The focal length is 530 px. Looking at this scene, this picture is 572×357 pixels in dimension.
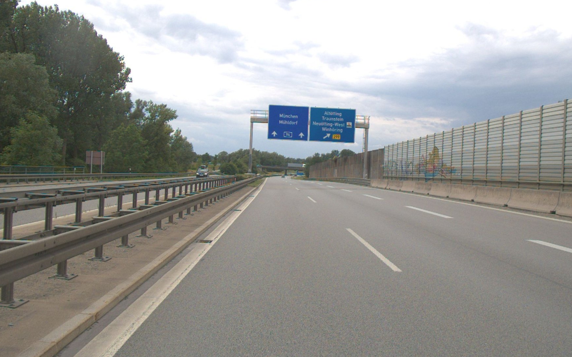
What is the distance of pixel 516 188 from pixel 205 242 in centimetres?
1941

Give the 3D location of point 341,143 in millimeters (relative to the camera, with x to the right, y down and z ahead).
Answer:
(7259, -4397, 68764)

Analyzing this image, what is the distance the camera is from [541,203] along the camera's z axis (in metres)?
20.4

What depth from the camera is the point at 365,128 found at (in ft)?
228

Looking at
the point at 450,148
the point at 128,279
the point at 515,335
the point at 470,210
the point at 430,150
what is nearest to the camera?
the point at 515,335

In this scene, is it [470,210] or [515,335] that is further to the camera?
[470,210]

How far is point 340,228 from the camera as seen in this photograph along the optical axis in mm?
14679

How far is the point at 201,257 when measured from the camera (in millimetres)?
9487

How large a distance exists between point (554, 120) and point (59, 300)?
22.0 metres

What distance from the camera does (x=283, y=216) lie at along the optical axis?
59.8 feet

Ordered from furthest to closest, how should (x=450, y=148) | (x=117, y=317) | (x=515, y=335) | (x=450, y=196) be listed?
(x=450, y=148) → (x=450, y=196) → (x=117, y=317) → (x=515, y=335)

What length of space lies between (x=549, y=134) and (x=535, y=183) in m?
2.32

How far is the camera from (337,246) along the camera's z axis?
36.4 ft

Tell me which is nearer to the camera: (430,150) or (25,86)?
(430,150)

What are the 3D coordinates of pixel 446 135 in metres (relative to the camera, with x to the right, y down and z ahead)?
(11.22, -2.89, 36.88)

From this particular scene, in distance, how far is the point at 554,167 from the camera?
22246 millimetres

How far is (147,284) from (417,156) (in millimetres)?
39360

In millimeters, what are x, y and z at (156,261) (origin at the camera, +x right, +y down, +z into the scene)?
(-2055, 1251, 8442)

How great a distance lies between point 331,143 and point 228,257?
6008cm

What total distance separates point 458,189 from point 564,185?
28.7 ft

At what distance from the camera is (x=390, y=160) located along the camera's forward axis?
54.7 metres

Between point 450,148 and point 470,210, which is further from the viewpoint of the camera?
point 450,148

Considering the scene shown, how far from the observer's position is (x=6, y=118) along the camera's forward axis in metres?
70.7
